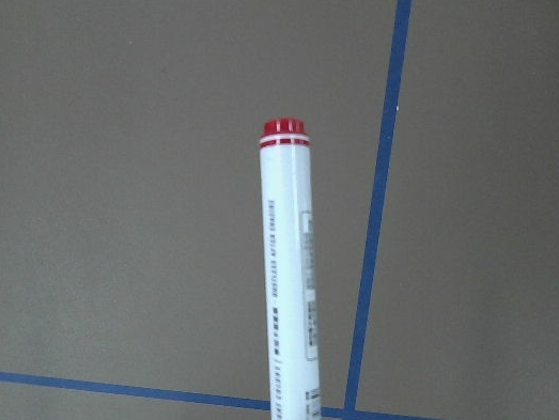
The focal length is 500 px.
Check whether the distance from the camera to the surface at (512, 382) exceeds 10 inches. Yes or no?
Yes.

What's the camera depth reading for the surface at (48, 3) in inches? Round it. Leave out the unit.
14

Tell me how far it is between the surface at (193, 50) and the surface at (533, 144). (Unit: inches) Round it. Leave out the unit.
10

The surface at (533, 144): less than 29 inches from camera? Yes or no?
Yes.

